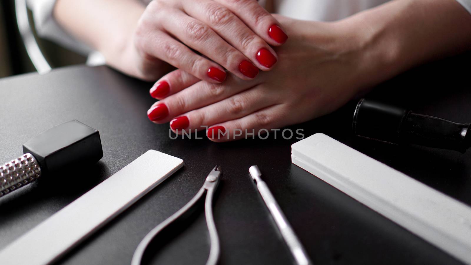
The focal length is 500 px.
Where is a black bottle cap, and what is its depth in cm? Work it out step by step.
Pixel: (65, 147)
Opposite edges: (24, 152), (100, 142)
Apparent size = √((100 − 24)² + (152 − 142)²) = 77 px
Physical size ≈ 3.4 cm
Depth = focal length × physical size / apparent size = 500 × 3.4 / 77 = 22.1 cm
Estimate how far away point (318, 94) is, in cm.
26.5
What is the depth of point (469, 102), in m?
0.265
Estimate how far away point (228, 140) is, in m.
0.248
